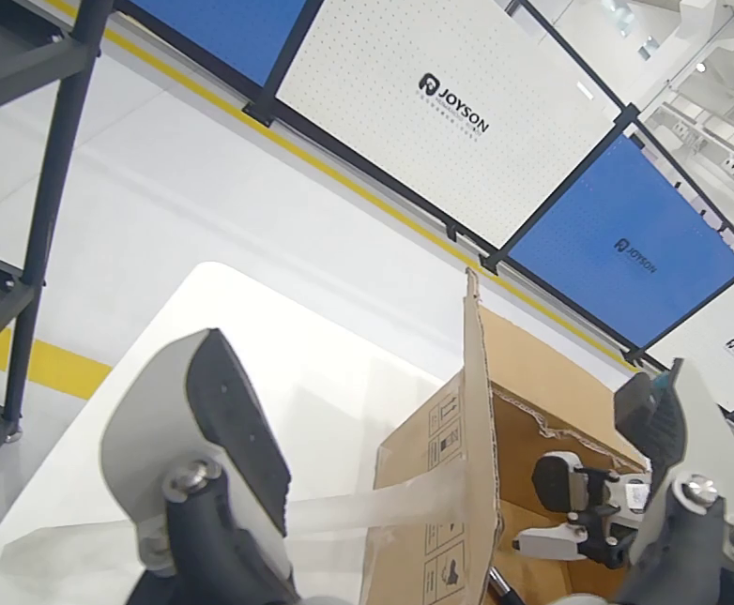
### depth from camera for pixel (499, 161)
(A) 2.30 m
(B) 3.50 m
A

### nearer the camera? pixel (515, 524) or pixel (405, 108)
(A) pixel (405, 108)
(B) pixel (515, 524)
B

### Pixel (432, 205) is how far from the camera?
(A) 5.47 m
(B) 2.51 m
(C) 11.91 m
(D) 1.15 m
B

